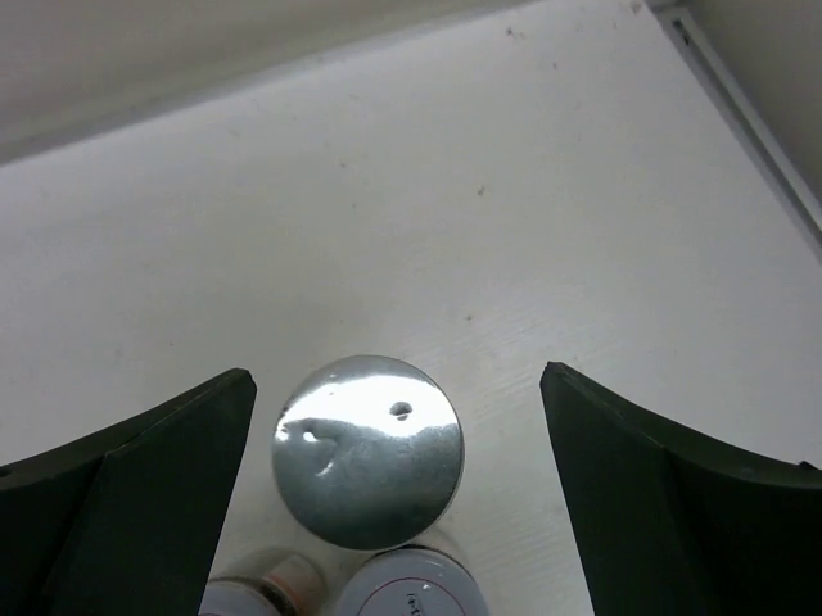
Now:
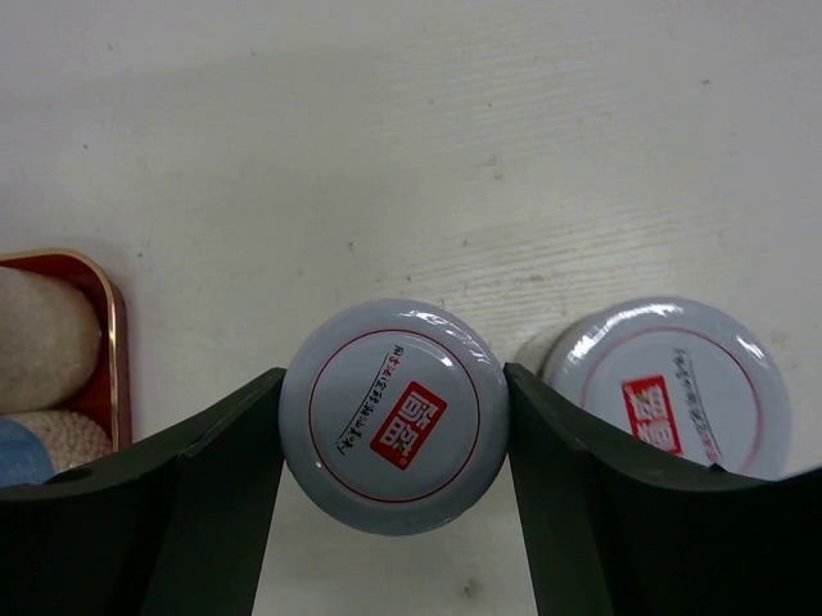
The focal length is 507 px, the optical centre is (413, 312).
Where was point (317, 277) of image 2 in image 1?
hidden
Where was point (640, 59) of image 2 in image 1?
[418, 307]
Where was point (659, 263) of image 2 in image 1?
hidden
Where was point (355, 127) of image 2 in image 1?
hidden
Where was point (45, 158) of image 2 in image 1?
out of view
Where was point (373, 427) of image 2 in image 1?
out of view
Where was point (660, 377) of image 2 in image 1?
out of view
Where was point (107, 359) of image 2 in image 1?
out of view
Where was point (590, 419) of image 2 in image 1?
on the gripper
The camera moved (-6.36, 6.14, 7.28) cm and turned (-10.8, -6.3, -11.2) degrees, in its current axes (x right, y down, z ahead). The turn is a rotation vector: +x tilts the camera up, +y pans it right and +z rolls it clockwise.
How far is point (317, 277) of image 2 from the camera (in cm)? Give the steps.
Match in image 1: hidden, so can't triangulate
Depth ≈ 23.4 cm
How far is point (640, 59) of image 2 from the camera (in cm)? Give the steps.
Match in image 1: (418, 307)
Lens distortion: small
Without the rotation = (418, 307) rotated by (10.8, 6.3, 11.2) degrees = (485, 217)
Disparity in y = 217 − 59 = 158 px
Pixels from centre = 217 − 312 = -95 px
Depth = (focal length × move down − pixels from centre × move ahead) / disparity = (507 × 6.14 − (-95) × 7.28) / 158 = (3112.98 − (-691.6)) / 158 = 3804.58 / 158 = 24.1 cm
